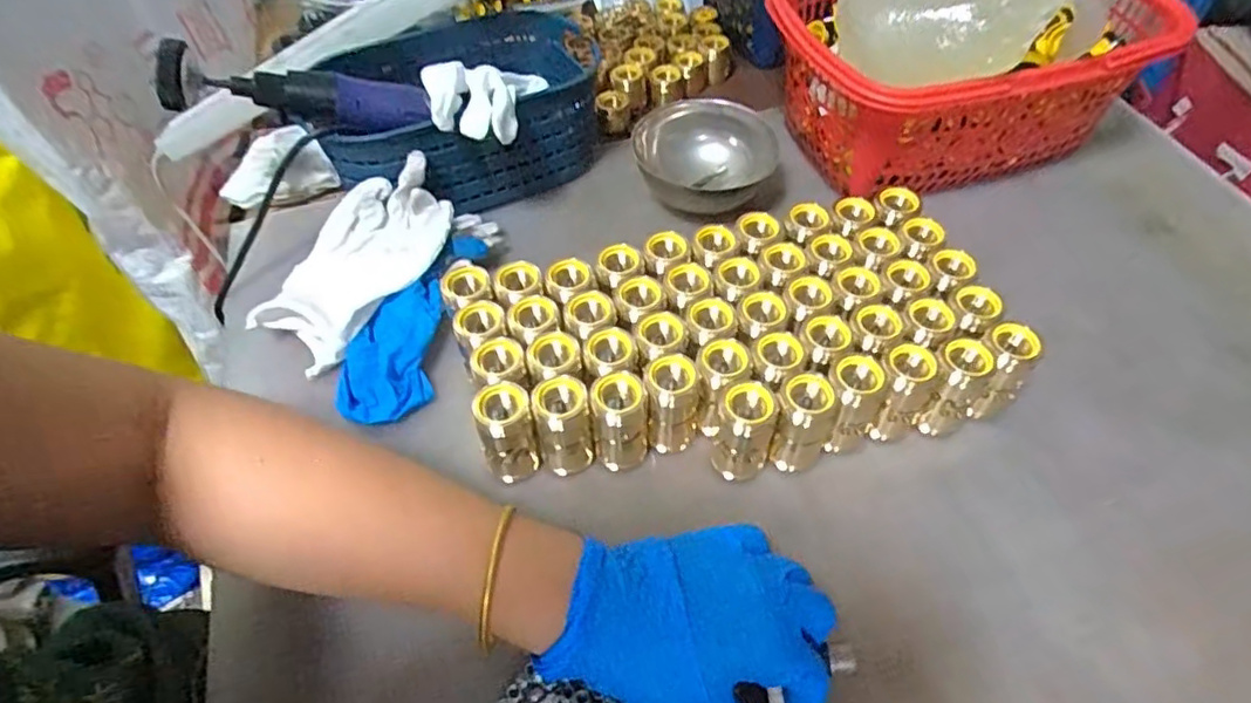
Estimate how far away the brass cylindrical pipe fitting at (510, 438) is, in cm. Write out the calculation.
Opposite edges: (494, 384), (516, 483)
Actual size ~ 6.0 cm
Size in pixels = sqrt((516 - 494)**2 + (483 - 384)**2) = 101 px
Focal length ~ 690 px
Distance from the camera = focal length * actual size / size in pixels = 690 * 6.0 / 101 = 41.0 cm
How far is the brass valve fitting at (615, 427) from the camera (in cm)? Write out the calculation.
Opposite edges: (615, 372), (627, 469)
Actual size ~ 5.8 cm
Size in pixels = sqrt((627 - 615)**2 + (469 - 372)**2) = 98 px
Distance from the camera = focal length * actual size / size in pixels = 690 * 5.8 / 98 = 40.8 cm
